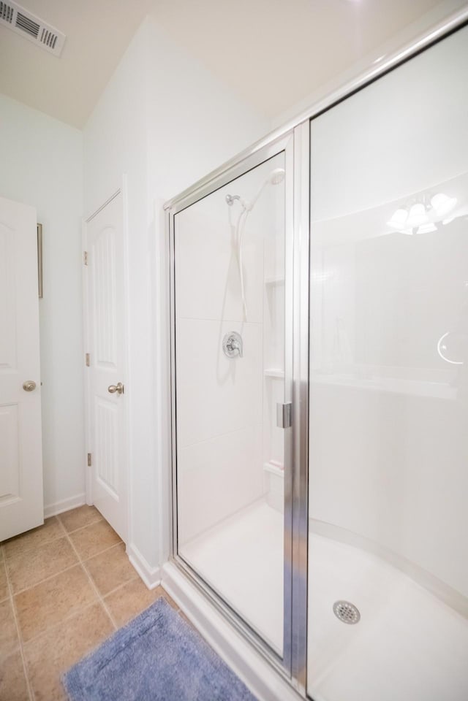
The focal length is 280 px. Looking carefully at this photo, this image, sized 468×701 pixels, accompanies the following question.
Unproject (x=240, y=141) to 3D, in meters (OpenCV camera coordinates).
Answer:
(0.04, -1.30, 1.72)

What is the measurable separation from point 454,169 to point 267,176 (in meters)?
0.83

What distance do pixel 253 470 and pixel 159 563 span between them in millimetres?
689

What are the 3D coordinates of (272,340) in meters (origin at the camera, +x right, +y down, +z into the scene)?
(0.23, -0.06, 1.65)

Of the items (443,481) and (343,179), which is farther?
(343,179)

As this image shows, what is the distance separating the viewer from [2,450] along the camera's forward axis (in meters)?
1.58

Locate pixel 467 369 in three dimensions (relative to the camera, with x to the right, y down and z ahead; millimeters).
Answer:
(963, 80, 1146)

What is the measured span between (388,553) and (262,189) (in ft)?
6.11

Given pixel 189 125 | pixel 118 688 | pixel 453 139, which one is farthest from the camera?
pixel 189 125

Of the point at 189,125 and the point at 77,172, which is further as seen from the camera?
the point at 77,172

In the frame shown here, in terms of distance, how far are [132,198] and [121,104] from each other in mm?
544

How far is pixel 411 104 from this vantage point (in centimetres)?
127

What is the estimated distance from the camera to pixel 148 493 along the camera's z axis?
134 cm

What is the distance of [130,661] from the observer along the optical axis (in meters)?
1.00

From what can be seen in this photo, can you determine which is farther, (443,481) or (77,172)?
(77,172)

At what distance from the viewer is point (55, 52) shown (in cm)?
139

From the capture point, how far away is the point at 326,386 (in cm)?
133

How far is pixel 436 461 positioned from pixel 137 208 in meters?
1.81

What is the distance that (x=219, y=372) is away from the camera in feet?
5.11

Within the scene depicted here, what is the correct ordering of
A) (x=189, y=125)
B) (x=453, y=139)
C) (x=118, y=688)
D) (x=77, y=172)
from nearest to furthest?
(x=118, y=688)
(x=453, y=139)
(x=189, y=125)
(x=77, y=172)

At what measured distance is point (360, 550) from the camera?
1.41m

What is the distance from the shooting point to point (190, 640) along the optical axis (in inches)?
42.0

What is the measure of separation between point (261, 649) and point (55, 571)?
1.10 meters
